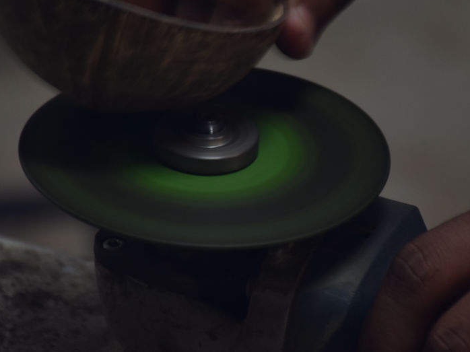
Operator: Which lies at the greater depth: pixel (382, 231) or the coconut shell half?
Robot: Pixel (382, 231)
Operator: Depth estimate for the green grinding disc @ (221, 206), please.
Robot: 45.6 centimeters
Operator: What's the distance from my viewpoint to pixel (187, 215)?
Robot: 44.8 centimeters
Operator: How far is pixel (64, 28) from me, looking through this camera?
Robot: 41.5 centimeters
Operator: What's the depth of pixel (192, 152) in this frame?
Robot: 47.1 centimeters
